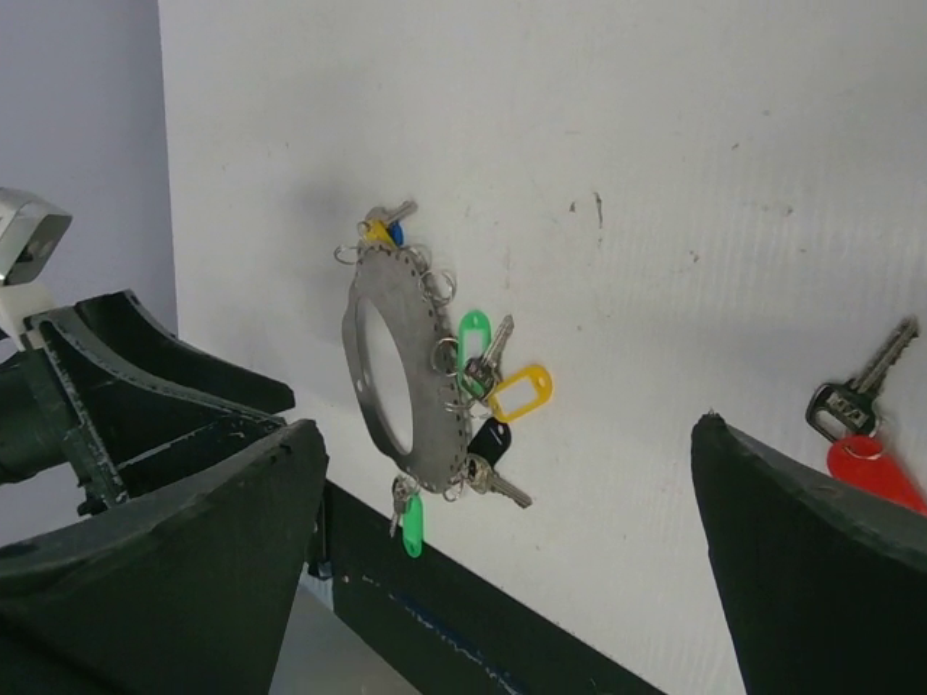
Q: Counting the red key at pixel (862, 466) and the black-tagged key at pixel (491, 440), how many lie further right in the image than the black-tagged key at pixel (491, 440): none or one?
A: One
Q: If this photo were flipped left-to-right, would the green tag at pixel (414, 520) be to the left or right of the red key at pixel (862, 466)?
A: Right
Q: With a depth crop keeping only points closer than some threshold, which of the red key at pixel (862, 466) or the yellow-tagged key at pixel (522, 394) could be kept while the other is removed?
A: The red key
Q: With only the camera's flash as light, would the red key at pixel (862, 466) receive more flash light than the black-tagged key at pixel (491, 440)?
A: Yes
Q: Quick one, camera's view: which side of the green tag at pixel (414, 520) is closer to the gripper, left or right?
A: Right
